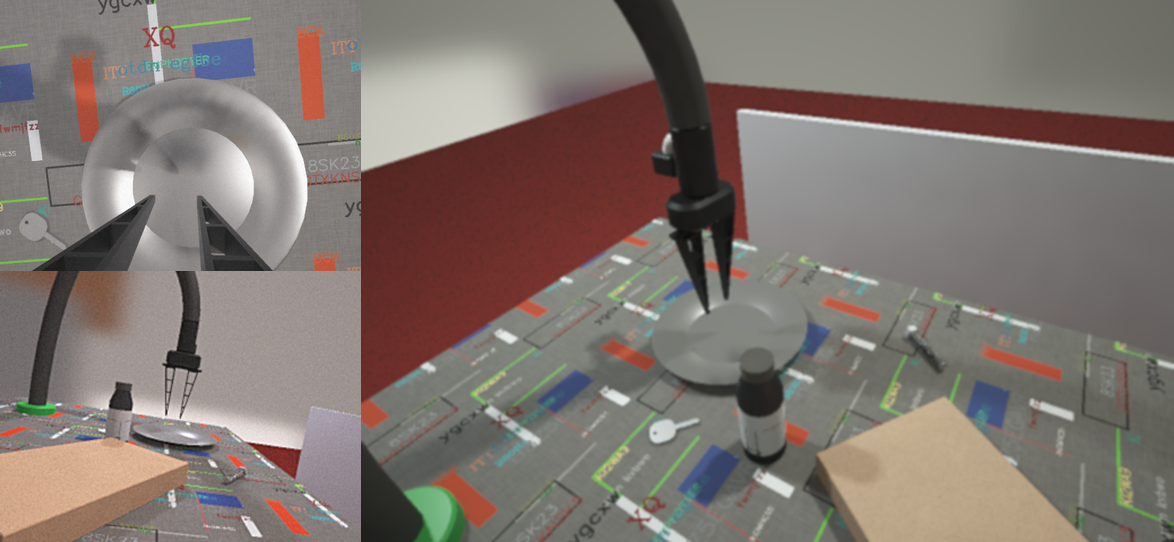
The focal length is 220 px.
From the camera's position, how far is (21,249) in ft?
0.736

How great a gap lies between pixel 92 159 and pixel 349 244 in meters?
0.251

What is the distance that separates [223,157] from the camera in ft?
0.662

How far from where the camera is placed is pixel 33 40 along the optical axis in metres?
0.213

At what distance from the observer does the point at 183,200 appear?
0.206 metres

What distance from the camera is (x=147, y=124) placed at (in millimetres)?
199

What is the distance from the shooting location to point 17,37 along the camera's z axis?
213 mm

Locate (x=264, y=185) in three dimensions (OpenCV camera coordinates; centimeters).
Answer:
(7.7, 4.6, 19.7)

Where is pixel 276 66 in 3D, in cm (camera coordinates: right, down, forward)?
(8.8, -6.4, 19.8)

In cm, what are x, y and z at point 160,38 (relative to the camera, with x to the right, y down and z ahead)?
(-1.9, -9.0, 20.4)

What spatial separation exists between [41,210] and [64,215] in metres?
0.023

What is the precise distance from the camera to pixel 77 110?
0.213m

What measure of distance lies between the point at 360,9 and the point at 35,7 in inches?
11.74

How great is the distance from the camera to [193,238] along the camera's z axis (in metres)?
0.208

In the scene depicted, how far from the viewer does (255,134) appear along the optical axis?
7.55 inches

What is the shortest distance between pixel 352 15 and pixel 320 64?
5.1 cm

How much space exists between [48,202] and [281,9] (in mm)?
287
